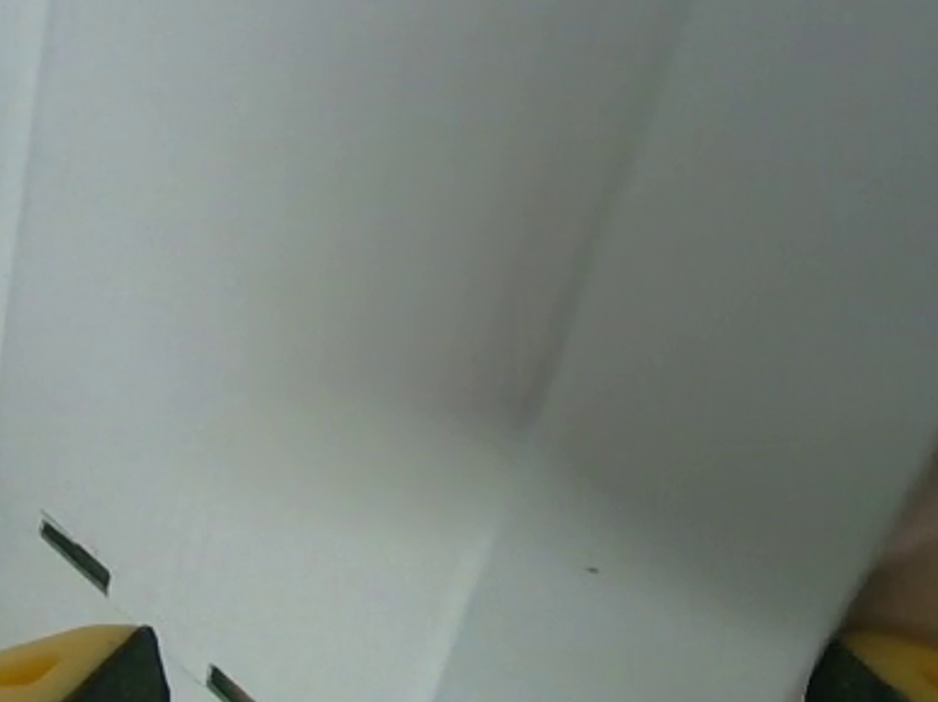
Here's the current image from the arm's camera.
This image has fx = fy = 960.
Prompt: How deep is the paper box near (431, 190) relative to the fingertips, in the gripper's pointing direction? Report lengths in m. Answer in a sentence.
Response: The forward distance from the fingertips along the tool axis to the paper box near (431, 190) is 0.039 metres.

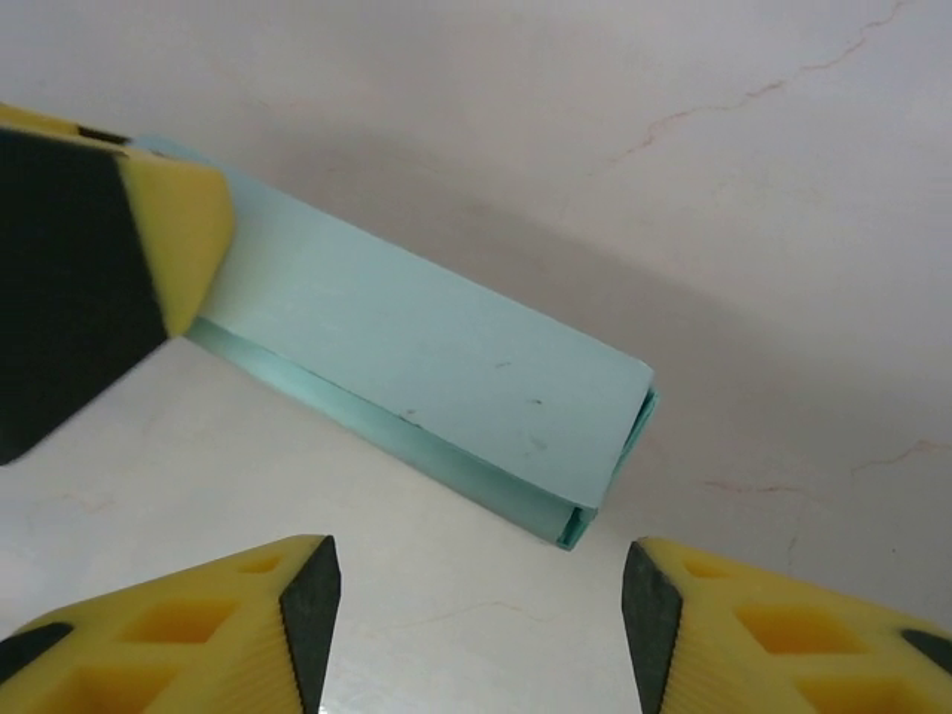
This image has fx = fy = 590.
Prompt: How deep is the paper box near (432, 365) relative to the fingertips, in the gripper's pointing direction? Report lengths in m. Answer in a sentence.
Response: The forward distance from the fingertips along the tool axis to the paper box near (432, 365) is 0.045 metres.

